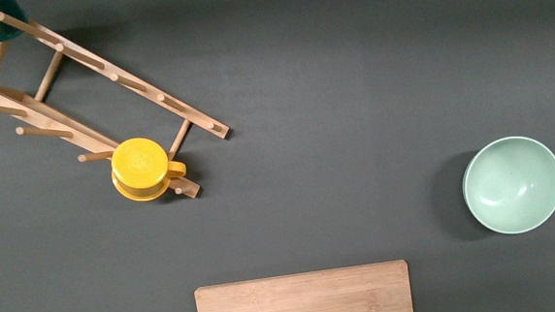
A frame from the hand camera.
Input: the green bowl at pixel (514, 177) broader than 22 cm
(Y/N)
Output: N
